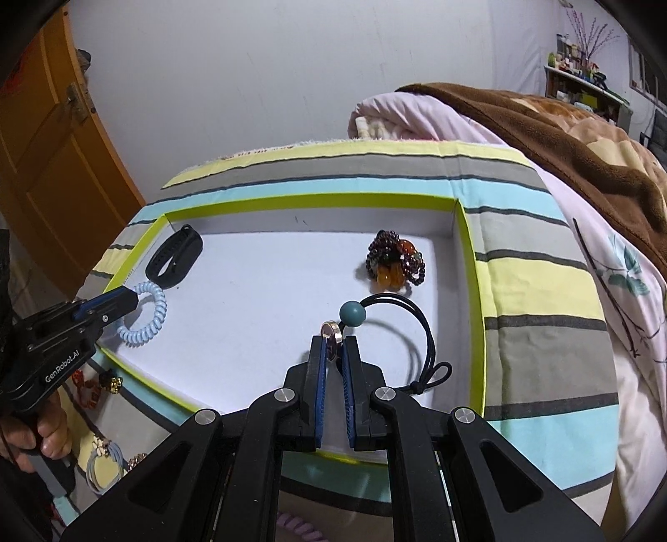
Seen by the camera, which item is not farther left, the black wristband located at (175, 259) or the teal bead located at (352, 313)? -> the teal bead
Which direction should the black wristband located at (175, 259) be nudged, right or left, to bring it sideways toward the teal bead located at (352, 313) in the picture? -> right
